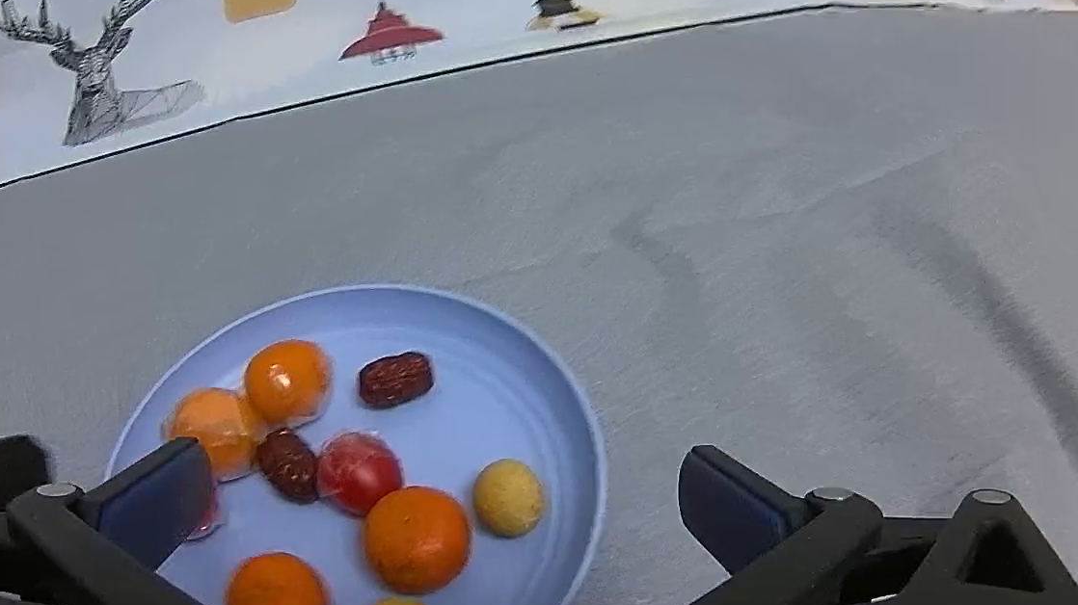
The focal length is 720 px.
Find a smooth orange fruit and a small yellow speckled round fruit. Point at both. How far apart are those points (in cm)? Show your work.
Smooth orange fruit: pixel (417, 530), depth ≈ 23.6 cm
Small yellow speckled round fruit: pixel (509, 495), depth ≈ 25.0 cm
Gap in the image plane ≈ 3.3 cm
Depth gap = 25.0 − 23.6 = 1.4 cm
Straight-line distance = √(gap in the image plane² + depth gap²) = √(3.3² + 1.4²) = 3.6 cm
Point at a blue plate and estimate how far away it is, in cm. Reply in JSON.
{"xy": [503, 399], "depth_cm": 30.0}
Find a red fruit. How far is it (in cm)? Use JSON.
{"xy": [359, 468], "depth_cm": 26.3}
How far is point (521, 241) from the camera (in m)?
0.38
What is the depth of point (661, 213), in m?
0.38
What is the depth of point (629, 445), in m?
0.28
